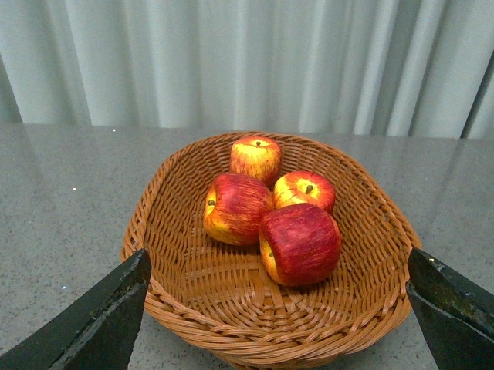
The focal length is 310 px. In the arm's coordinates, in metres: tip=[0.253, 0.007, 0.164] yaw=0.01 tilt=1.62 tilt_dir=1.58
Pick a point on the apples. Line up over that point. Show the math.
Apples: pixel (300, 243)
Spot straight below the gripper: below the picture
Error right in the picture ≈ 0.036 m
Error up in the picture ≈ 0.109 m
Picture right, in the arm's axes = (cos(yaw), sin(yaw)) = (cos(0.01), sin(0.01)) = (1.000, 0.010)
Picture up, in the arm's axes = (-sin(yaw), cos(yaw)) = (-0.010, 1.000)
Move = error right * picture right + error up * picture up = 0.036 * (1.000, 0.010) + 0.109 * (-0.010, 1.000) = (0.035, 0.109) m
New position = tip + move = (0.253, 0.007) + (0.035, 0.109) = (0.288, 0.116) m
Length of the move = sqrt(0.035^2 + 0.109^2) = 0.114 m
Lined up to begin with (within 0.02 m)? 0.114 >= 0.02, so no
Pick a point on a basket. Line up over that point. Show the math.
Basket: pixel (178, 232)
Spot straight below the gripper: below the picture
Error right in the picture ≈ -0.073 m
Error up in the picture ≈ 0.183 m
Picture right, in the arm's axes = (cos(yaw), sin(yaw)) = (cos(0.01), sin(0.01)) = (1.000, 0.010)
Picture up, in the arm's axes = (-sin(yaw), cos(yaw)) = (-0.010, 1.000)
Move = error right * picture right + error up * picture up = -0.073 * (1.000, 0.010) + 0.183 * (-0.010, 1.000) = (-0.075, 0.182) m
New position = tip + move = (0.253, 0.007) + (-0.075, 0.182) = (0.178, 0.189) m
Length of the move = sqrt((-0.075)^2 + 0.182^2) = 0.197 m
Lined up to begin with (within 0.02 m)? 0.197 >= 0.02, so no
